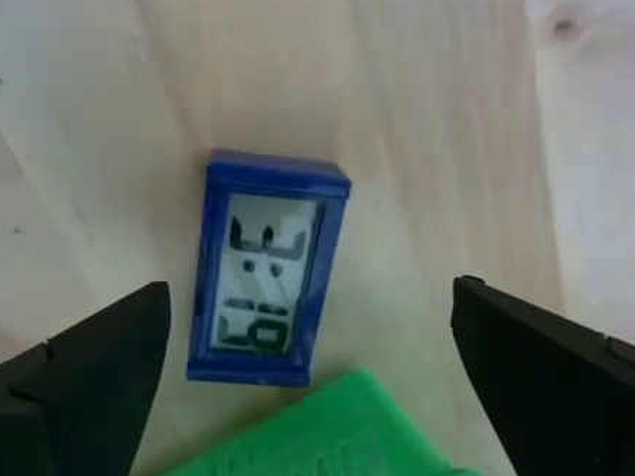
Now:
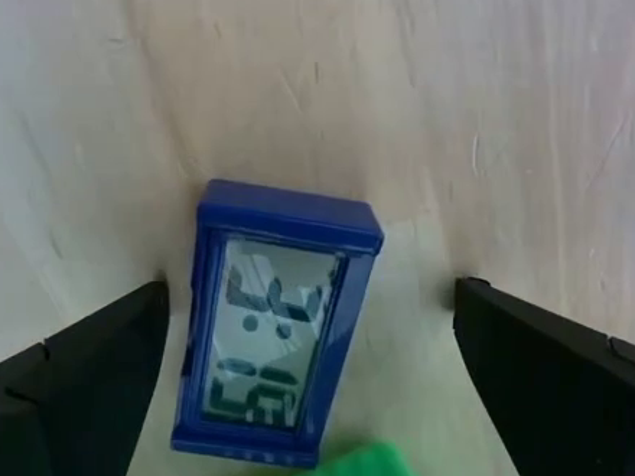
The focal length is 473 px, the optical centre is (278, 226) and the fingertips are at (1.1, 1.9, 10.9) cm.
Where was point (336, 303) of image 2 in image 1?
[317, 243]
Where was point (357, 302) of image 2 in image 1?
[333, 241]
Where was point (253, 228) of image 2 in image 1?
[252, 182]
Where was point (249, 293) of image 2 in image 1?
[247, 238]
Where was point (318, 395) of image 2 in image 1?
[306, 324]
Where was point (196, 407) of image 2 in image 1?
[207, 341]
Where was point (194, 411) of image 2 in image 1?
[205, 345]
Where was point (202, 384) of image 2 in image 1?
[211, 321]
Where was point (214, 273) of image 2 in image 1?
[220, 221]
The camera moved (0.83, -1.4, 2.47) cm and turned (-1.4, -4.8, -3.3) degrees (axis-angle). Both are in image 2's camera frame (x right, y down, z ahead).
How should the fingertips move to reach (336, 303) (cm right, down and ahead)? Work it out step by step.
Same point in image 1: (317, 243)
Lens distortion: small
With the camera's turn undone = (317, 243) rotated by (1.4, 4.8, 3.3) degrees = (356, 235)
Shift in y = 235 - 303 = -68 px
Pixels from centre = 235 - 226 = 9 px
Depth = (focal length * move down - pixels from centre * move ahead) / shift = (473 * (-1.4) - 9 * 2.47) / (-68) = (-662.2 - 22.23) / (-68) = -684.43 / (-68) = 10.1 cm
Right of the camera = (x - centre x) * depth / focal length = (336 - 278) * 10.1 / 473 = 1.2 cm
Down from the camera = (y - centre y) * depth / focal length = (303 - 226) * 10.1 / 473 = 1.6 cm
From the fingertips = (right, down, depth) - fingertips = (1.2, 1.6, 10.1) - (1.1, 1.9, 10.9) = (0.1, -0.3, -0.8) cm
Is that point where the fingertips would close? yes
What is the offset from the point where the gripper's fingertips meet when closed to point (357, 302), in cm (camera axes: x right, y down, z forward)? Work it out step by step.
Same point in image 1: (333, 241)
Lens distortion: small
With the camera's turn undone = (333, 241) rotated by (1.4, 4.8, 3.3) degrees = (373, 234)
Shift in y = 234 - 302 = -68 px
Pixels from centre = 234 - 226 = 8 px
Depth = (focal length * move down - pixels from centre * move ahead) / shift = (473 * (-1.4) - 8 * 2.47) / (-68) = (-662.2 - 19.76) / (-68) = -681.96 / (-68) = 10.0 cm
Right of the camera = (x - centre x) * depth / focal length = (357 - 278) * 10.0 / 473 = 1.7 cm
Down from the camera = (y - centre y) * depth / focal length = (302 - 226) * 10.0 / 473 = 1.6 cm
From the fingertips = (right, down, depth) - fingertips = (1.7, 1.6, 10.0) - (1.1, 1.9, 10.9) = (0.6, -0.3, -0.9) cm
Is that point where the fingertips would close? yes
